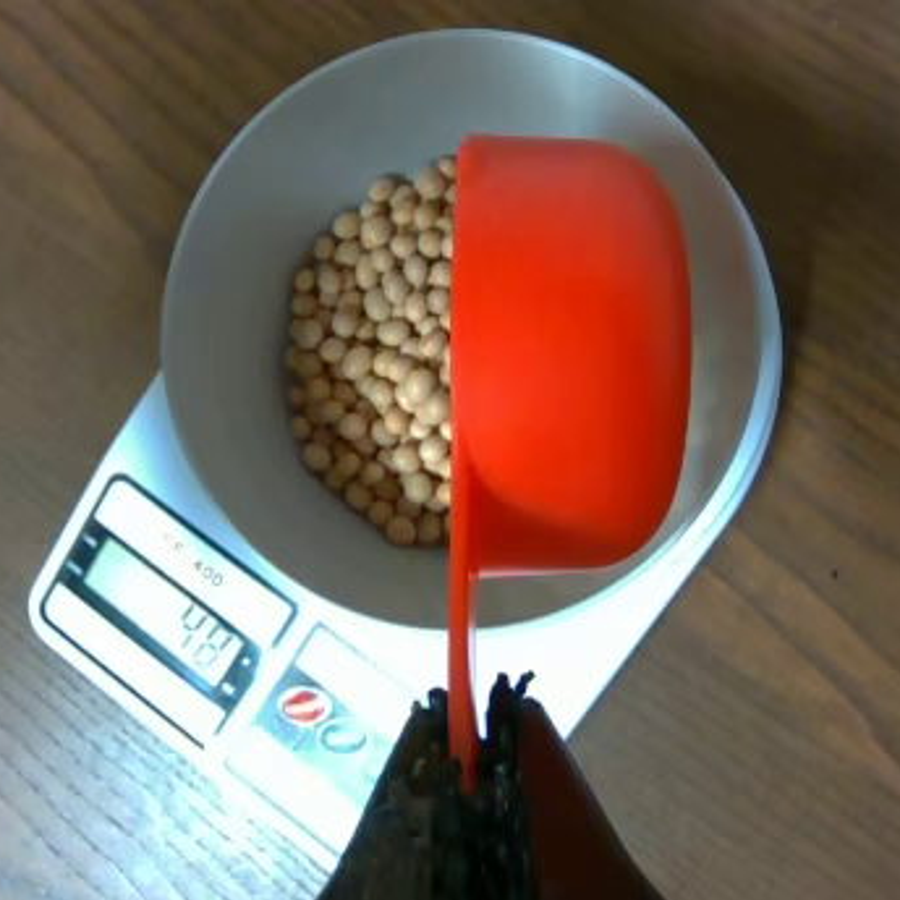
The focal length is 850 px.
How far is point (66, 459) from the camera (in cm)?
27.3
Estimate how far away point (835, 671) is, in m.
0.237
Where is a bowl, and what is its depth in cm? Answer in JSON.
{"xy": [383, 113], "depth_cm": 18.3}
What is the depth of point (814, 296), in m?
0.237
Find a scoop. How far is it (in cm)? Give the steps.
Location: (574, 291)
Edge pixels: (452, 462), (680, 464)
Span in pixels = sqrt((680 - 452)^2 + (464 - 462)^2) = 228 px
True span ≈ 2.7 cm
Distance = focal length * true span / span in pixels = 850 * 2.7 / 228 = 10.1 cm
